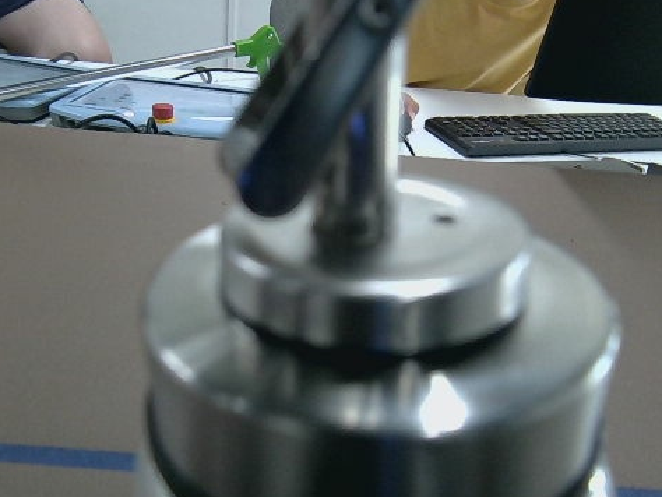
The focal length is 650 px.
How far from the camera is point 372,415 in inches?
5.46

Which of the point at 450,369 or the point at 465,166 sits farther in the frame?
the point at 465,166

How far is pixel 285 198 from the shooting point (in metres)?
0.133

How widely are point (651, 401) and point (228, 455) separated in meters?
0.266

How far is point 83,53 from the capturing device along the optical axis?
1.315 metres

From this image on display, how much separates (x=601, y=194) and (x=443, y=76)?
727 mm

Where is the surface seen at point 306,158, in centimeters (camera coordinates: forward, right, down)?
(13.1, -0.5, -1.8)

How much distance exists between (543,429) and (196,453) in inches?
3.28

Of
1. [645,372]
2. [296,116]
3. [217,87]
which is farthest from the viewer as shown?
[217,87]

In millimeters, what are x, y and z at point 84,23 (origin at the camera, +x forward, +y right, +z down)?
(1380, -530, -485)

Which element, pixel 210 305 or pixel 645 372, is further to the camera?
pixel 645 372

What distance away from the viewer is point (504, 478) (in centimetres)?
15.1

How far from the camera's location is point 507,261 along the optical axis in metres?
0.157

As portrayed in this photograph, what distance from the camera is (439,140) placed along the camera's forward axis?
0.998 metres

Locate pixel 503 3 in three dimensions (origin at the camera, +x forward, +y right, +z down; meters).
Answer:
(1.205, 0.308, -0.439)

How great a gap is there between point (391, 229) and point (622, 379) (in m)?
0.243

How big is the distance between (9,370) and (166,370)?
0.610 ft

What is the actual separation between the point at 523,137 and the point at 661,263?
0.545 m

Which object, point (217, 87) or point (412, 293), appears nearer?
point (412, 293)

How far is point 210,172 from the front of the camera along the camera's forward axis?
53.9cm

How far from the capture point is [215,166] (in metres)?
0.552

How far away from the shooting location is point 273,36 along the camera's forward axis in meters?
1.050

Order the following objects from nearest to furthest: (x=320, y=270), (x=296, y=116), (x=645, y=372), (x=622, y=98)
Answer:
(x=296, y=116) < (x=320, y=270) < (x=645, y=372) < (x=622, y=98)
